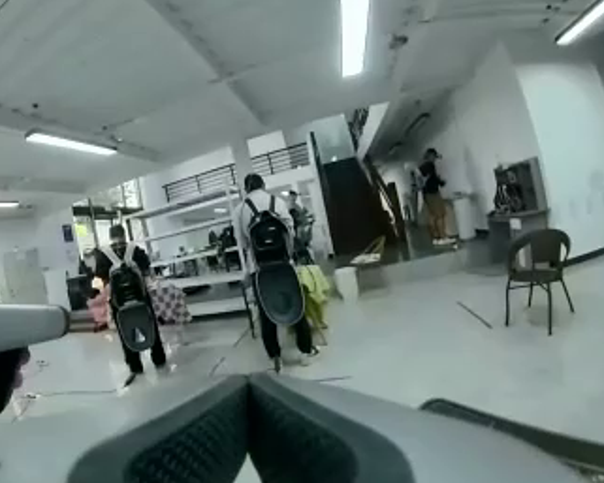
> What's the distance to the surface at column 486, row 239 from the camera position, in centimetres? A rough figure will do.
Somewhere near 407 centimetres.
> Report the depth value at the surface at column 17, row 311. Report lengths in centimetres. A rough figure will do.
The surface at column 17, row 311 sits about 12 centimetres away.
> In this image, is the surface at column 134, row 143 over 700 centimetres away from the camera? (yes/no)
No.
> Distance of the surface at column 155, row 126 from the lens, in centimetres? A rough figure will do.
Approximately 332 centimetres.
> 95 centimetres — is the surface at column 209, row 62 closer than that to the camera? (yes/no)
No.
